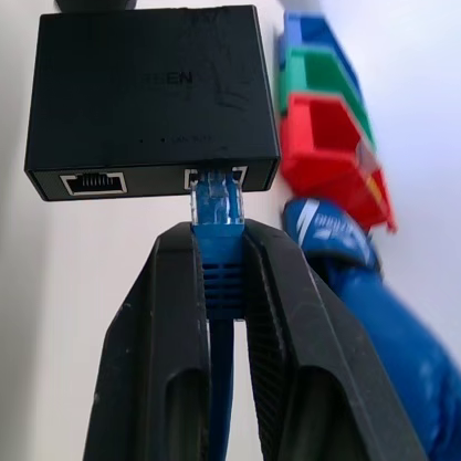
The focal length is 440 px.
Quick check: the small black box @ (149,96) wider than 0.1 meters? No
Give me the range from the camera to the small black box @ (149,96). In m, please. 0.109
